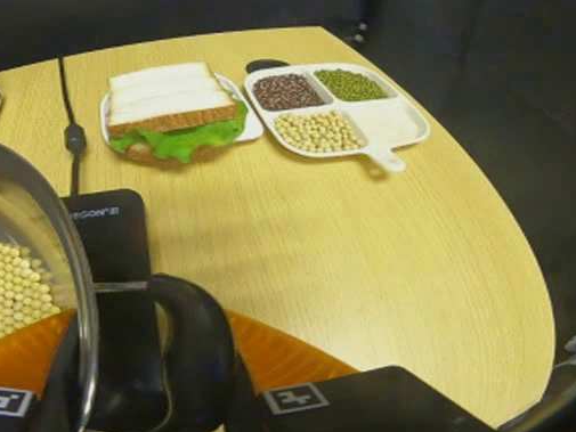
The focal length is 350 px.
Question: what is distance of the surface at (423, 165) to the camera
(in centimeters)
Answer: 31.2 centimeters

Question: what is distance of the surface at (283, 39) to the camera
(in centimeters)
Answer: 42.6 centimeters

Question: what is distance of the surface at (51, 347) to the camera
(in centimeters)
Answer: 8.6 centimeters

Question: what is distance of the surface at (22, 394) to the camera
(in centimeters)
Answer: 5.3 centimeters

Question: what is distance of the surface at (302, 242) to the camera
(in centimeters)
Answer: 23.4 centimeters

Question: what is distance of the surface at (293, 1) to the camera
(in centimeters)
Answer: 55.0 centimeters

